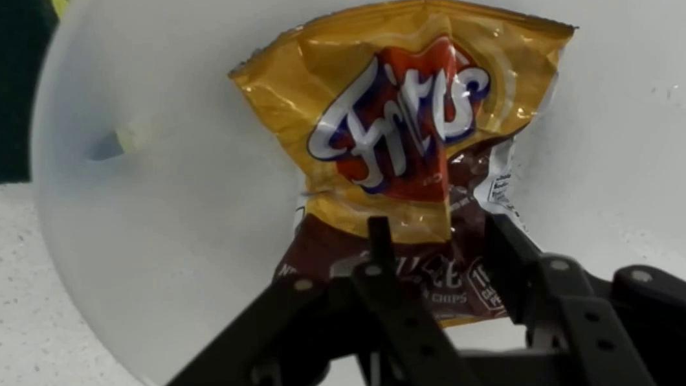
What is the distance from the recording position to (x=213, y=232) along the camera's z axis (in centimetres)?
20.0

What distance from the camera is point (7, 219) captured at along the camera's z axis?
0.235m

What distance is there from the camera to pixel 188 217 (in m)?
0.194

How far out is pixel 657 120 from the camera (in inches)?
7.35

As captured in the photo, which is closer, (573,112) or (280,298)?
(280,298)

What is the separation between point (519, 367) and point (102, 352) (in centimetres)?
26.8

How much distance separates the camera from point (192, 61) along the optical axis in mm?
188

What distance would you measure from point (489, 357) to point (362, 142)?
0.095m

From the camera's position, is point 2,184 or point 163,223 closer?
point 163,223

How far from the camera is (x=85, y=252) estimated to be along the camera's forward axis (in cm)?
13.3

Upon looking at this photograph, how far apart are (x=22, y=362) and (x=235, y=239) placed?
0.623 ft

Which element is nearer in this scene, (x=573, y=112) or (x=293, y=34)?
(x=293, y=34)

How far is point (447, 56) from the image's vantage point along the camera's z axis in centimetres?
15.6

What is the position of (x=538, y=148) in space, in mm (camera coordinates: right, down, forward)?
(82, -19, 197)

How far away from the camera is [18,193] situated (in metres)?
0.226

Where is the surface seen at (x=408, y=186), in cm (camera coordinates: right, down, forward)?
(2.4, -0.2, 17.1)

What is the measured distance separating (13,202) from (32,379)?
0.137 metres
